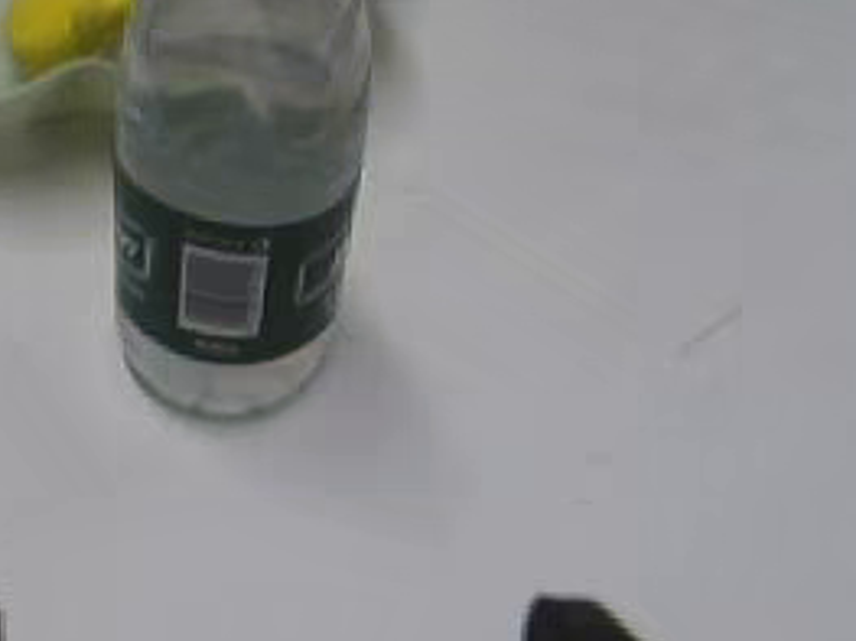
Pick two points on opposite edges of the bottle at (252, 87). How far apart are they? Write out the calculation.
True size ≈ 5.6 cm
Edge pixels: (120, 80), (370, 95)
Apparent size = √((370 - 120)² + (95 - 80)²) = 250 px
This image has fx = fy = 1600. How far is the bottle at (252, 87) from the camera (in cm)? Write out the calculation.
Distance = focal length · true size / apparent size = 1600 · 5.6 / 250 = 35.8 cm
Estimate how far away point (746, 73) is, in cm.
52.3
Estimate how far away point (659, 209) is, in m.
0.48
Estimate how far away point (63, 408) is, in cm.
42.4
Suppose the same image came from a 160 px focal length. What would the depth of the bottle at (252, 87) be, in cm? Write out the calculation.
Distance = focal length · true size / apparent size = 160 · 5.6 / 250 = 3.6 cm
